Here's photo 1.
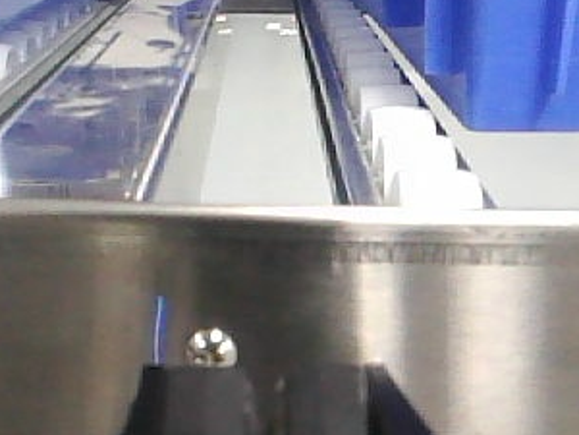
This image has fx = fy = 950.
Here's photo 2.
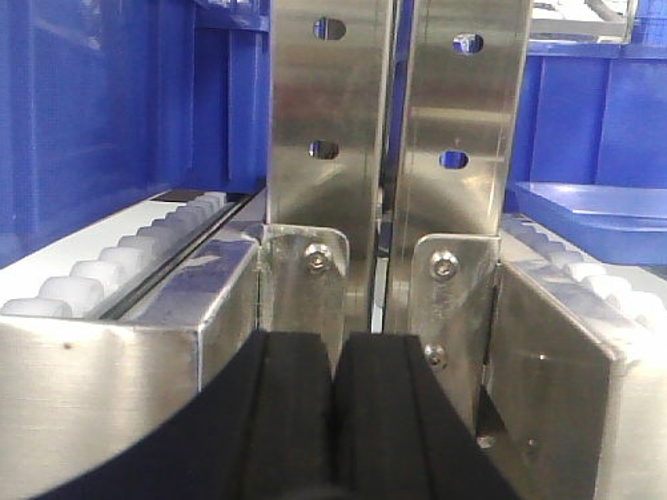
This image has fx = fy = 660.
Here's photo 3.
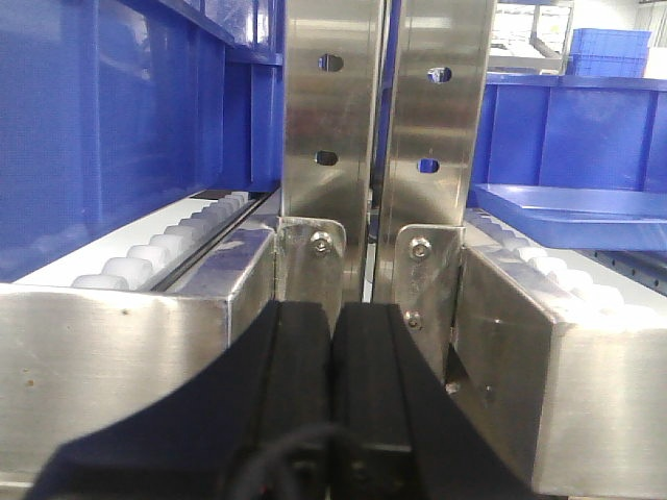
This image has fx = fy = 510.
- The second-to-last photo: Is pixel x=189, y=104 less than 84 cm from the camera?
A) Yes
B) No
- A)
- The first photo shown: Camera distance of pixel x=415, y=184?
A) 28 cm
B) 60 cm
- A)
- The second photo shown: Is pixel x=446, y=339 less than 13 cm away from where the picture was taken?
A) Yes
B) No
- B)
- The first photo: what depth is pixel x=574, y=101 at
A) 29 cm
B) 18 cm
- A)
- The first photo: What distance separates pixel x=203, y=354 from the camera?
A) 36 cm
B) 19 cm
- B)
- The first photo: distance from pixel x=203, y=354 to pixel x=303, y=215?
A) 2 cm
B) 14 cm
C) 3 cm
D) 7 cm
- C)
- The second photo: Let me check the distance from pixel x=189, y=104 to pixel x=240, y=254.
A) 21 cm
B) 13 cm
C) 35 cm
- C)
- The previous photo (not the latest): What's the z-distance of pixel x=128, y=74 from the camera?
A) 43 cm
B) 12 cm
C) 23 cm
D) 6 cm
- A)
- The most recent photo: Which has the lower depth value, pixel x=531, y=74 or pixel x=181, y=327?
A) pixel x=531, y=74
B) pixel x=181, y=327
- B)
